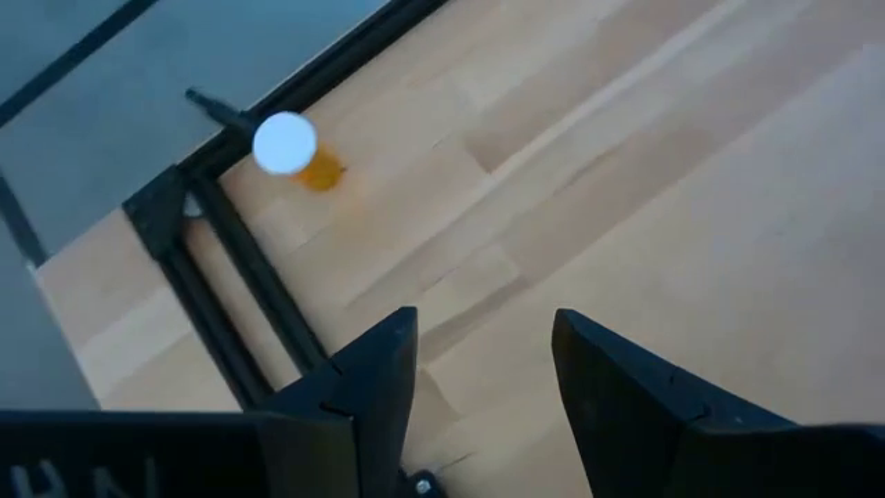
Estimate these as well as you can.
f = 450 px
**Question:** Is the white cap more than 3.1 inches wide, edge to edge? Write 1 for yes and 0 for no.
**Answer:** 0

